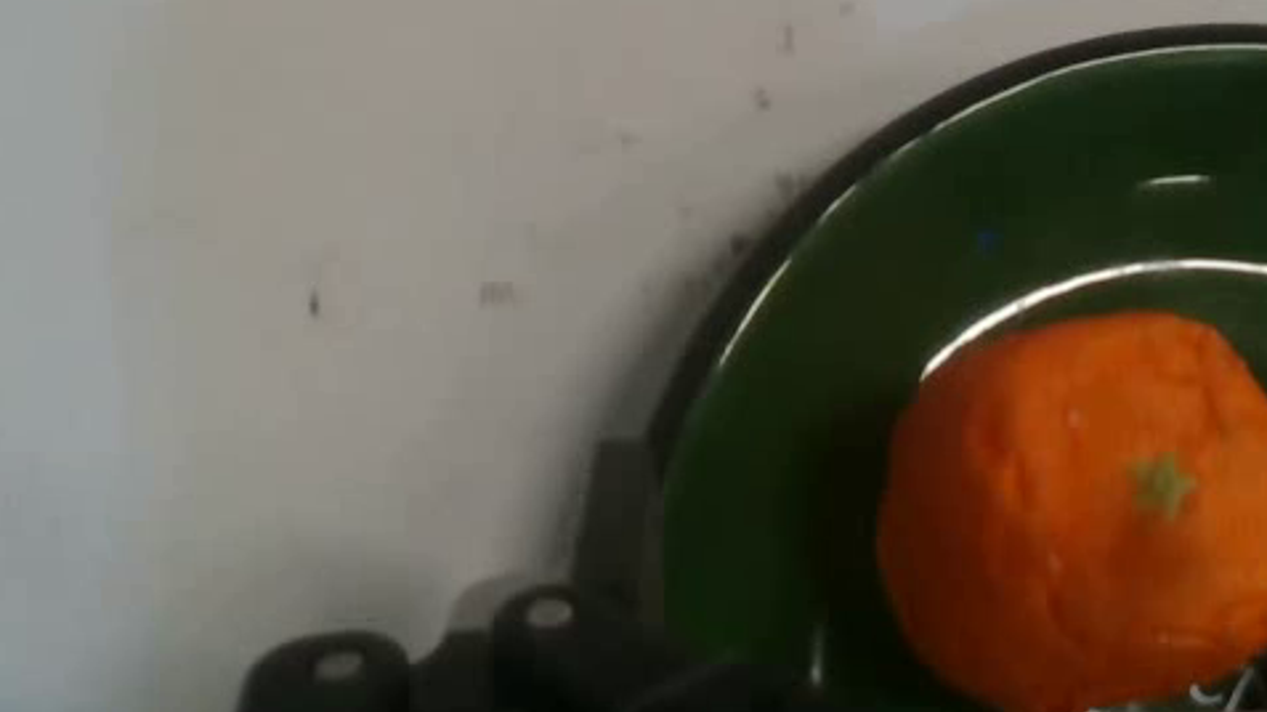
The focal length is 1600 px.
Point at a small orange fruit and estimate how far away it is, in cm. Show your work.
Location: (1098, 508)
Opposite edges: (1052, 324), (1133, 701)
Size in the image = sqrt((1133 - 1052)^2 + (701 - 324)^2) = 386 px
Real size: about 5.1 cm
Depth = focal length * real size / size in the image = 1600 * 5.1 / 386 = 21.1 cm
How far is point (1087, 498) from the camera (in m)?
0.213
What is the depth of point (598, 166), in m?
0.280
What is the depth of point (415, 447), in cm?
25.8
